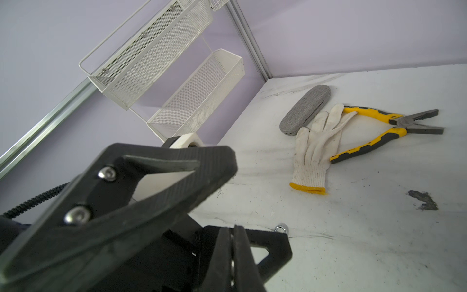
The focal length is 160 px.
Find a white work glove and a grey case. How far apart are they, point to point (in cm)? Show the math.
White work glove: at (318, 140), depth ≈ 35.8 cm
Grey case: at (299, 117), depth ≈ 41.9 cm
Gap across the image ≈ 5.9 cm
Depth gap = 41.9 - 35.8 = 6.1 cm
Total distance = sqrt(gap across the image^2 + depth gap^2) = sqrt(5.9^2 + 6.1^2) = 8.5 cm
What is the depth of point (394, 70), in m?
0.377
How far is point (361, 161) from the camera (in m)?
0.305
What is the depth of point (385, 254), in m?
0.221
